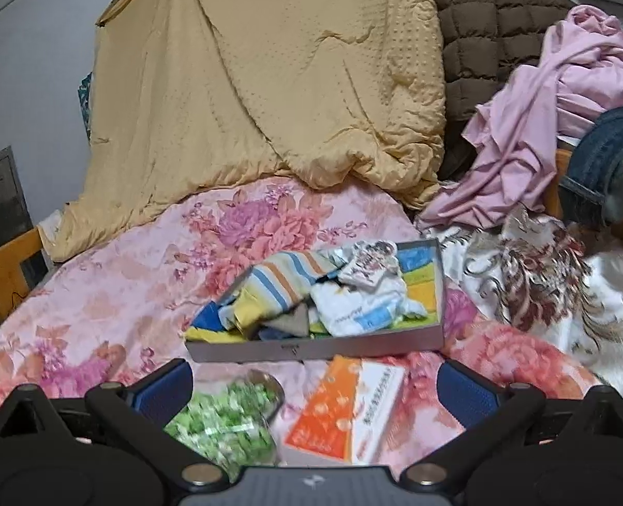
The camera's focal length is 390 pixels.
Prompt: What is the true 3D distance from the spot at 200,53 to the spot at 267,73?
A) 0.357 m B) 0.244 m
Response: B

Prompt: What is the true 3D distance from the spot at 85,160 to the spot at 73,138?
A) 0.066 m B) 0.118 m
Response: B

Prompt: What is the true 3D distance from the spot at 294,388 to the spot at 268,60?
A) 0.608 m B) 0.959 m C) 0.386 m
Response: B

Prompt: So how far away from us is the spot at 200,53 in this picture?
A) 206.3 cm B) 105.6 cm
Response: B

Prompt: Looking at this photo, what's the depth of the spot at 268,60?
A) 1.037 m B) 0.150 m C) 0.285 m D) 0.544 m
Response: A

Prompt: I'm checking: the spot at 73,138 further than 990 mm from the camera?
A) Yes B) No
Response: A

